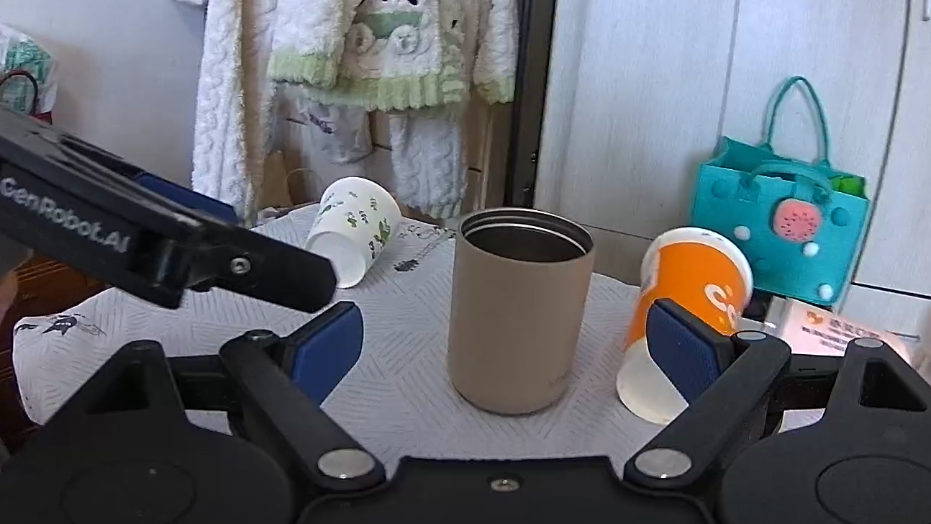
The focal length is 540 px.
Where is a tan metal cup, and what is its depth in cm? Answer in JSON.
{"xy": [522, 269], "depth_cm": 24.7}
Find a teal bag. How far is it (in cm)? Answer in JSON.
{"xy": [798, 220], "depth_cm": 71.9}
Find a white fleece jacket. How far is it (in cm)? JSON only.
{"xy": [234, 93], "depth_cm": 87.0}
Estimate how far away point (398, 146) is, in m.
1.118
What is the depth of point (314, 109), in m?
1.310
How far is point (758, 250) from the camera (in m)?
0.778
